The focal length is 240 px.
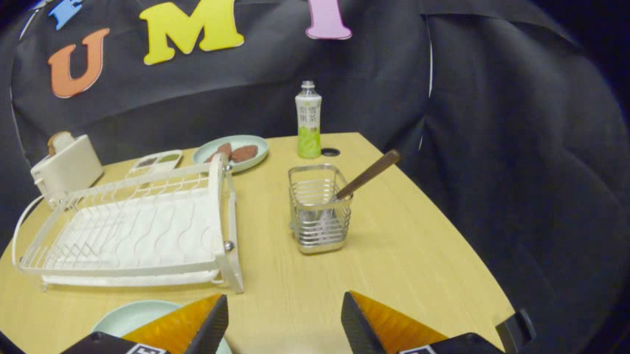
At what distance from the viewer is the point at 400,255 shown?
316 millimetres

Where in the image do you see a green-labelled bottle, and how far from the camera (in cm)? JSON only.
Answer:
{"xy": [309, 120], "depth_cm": 55.1}

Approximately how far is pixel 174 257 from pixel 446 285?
395 millimetres

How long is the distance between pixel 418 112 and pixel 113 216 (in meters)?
1.103

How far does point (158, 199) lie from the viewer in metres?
0.418

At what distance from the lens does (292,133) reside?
2.819 feet

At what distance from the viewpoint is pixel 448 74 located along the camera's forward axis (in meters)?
0.730

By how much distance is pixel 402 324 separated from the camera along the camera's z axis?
0.087m

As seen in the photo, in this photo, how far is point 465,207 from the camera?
76.4cm

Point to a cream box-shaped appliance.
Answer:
(66,164)

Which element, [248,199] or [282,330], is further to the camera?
[248,199]

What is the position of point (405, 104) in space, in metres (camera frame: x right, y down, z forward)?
(0.374, -0.350, 0.888)

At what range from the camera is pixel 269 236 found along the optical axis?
1.164 ft

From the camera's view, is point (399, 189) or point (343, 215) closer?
point (343, 215)

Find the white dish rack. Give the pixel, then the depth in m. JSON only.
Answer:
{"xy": [135, 229], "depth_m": 0.330}

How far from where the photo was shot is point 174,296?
23.2 cm

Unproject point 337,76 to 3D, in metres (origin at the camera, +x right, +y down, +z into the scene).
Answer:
(0.089, -0.420, 0.787)

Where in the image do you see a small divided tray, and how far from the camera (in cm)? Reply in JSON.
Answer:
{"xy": [156, 162], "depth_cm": 58.7}

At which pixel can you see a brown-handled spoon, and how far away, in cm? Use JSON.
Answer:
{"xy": [369, 174], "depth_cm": 25.7}

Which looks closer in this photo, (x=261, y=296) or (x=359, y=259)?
(x=261, y=296)

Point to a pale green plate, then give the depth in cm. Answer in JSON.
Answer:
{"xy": [135, 318], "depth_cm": 17.7}

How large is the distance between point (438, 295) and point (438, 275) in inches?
1.48

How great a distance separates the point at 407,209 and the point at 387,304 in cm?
22.1
